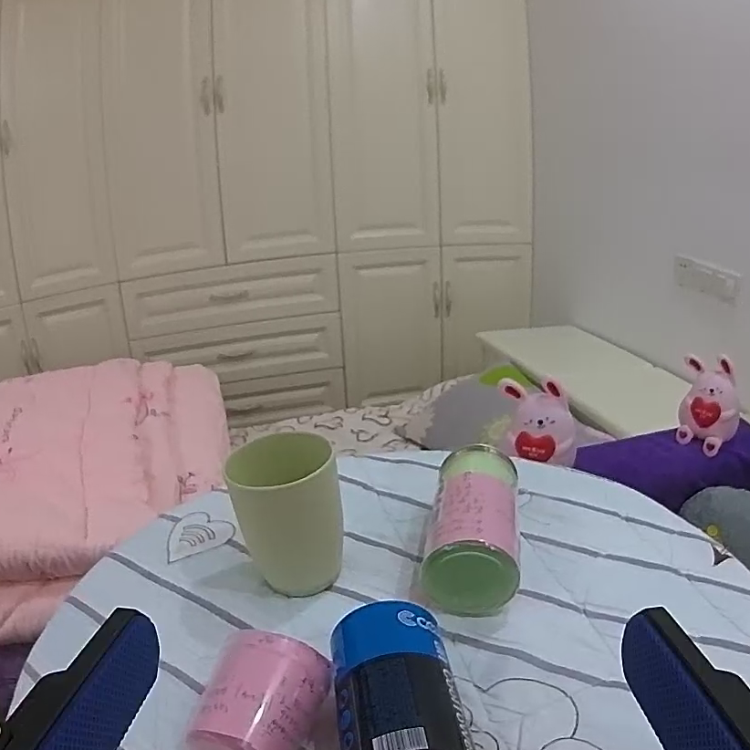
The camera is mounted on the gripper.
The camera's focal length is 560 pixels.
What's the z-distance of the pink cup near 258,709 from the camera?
Around 9.7in
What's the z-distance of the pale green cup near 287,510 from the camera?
Around 13.9in
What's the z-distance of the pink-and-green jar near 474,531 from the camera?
Around 14.0in
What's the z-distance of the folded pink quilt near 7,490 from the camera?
Around 32.7in
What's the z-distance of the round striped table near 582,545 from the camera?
Around 17.0in
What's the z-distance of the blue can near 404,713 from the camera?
Around 9.2in
